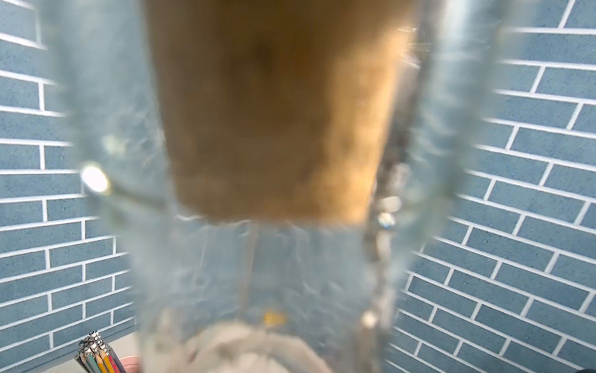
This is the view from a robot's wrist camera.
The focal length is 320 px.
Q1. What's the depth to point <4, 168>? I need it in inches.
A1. 16.8 inches.

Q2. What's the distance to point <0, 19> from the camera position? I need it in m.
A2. 0.401 metres.

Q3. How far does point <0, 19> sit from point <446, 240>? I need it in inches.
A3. 30.2 inches.

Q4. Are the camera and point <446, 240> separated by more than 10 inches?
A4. Yes.

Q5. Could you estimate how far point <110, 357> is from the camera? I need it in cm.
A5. 36.6 centimetres.

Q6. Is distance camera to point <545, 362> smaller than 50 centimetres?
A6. No.

